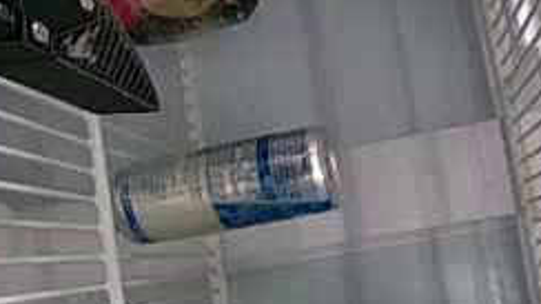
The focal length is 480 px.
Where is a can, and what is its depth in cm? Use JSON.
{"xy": [256, 180], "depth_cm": 27.4}
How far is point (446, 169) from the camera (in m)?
0.418
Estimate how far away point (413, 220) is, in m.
0.421
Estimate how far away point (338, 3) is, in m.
0.455
